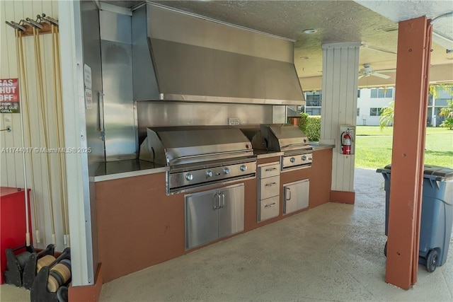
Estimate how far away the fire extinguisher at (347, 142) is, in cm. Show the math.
Edge pixels: (347, 129), (347, 155)
Real size ≈ 39.1 cm
Apparent size = 155 − 129 = 26 px
Focal length ≈ 310 px
Distance from the camera = focal length × real size ÷ apparent size = 310 × 39.1 ÷ 26 = 466.2 cm
